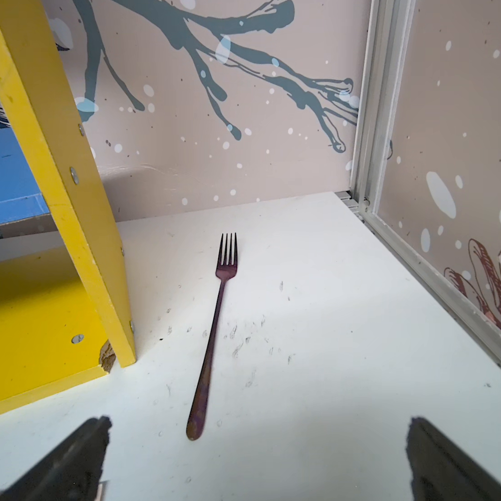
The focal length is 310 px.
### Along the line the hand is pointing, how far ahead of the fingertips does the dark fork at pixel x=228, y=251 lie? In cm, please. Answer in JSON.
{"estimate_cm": 26.9}

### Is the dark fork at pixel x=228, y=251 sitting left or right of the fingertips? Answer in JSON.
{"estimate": "left"}

